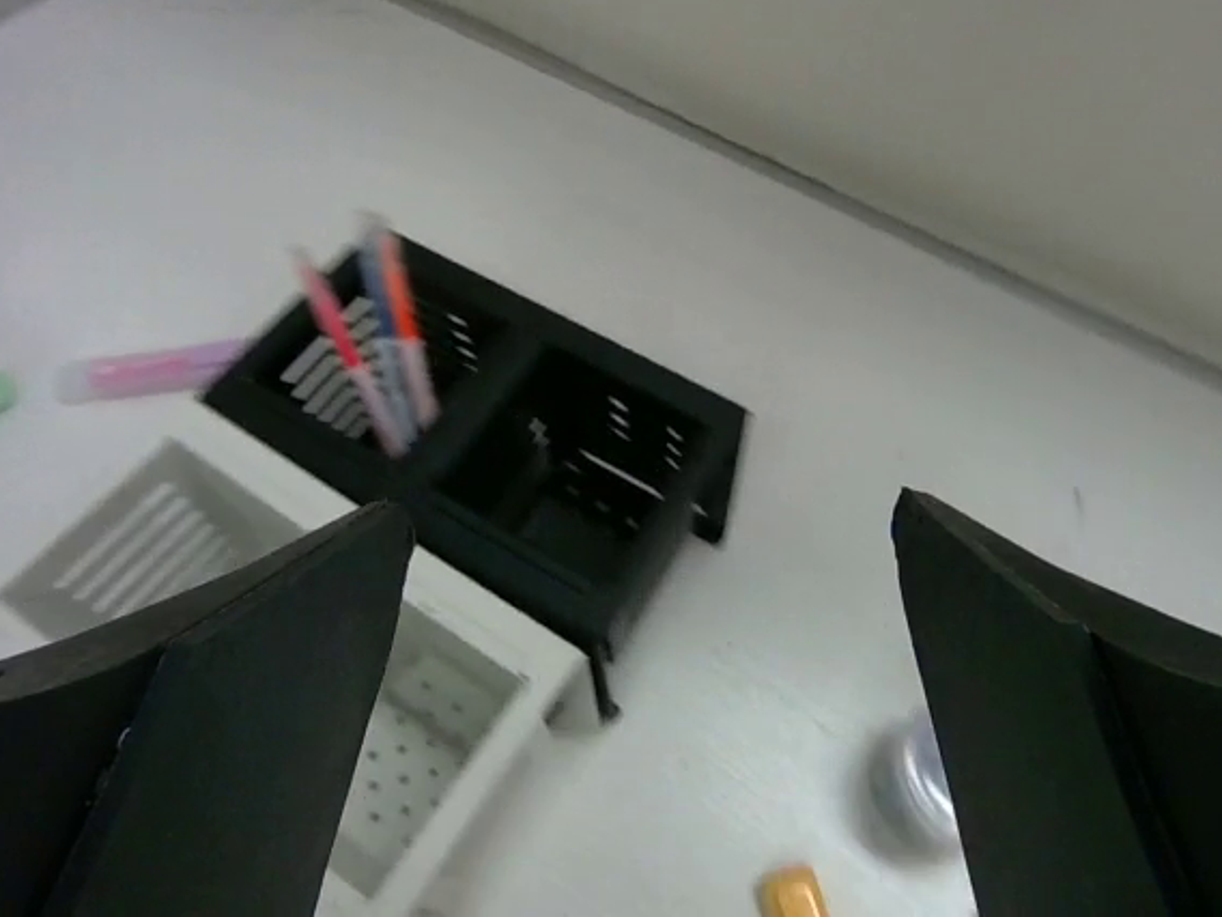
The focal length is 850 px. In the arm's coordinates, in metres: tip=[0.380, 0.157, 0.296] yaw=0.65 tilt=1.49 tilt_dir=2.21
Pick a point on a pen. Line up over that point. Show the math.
Pen: pixel (323, 304)
Spot straight below the gripper: (645, 808)
Error right in the image: about -0.134 m
Error up in the image: about 0.163 m
Image right, in the arm's axes = (cos(yaw), sin(yaw)) = (cos(0.65), sin(0.65)) = (0.796, 0.605)
Image up, in the arm's axes = (-sin(yaw), cos(yaw)) = (-0.605, 0.796)
Move = error right * image right + error up * image up = -0.134 * (0.796, 0.605) + 0.163 * (-0.605, 0.796) = (-0.205, 0.049) m
Target = tip + move = (0.380, 0.157) + (-0.205, 0.049) = (0.175, 0.206) m
Distance to move = sqrt((-0.205)^2 + 0.049^2) = 0.211 m
Lined up to begin with (within 0.02 m)? 0.211 >= 0.02, so no
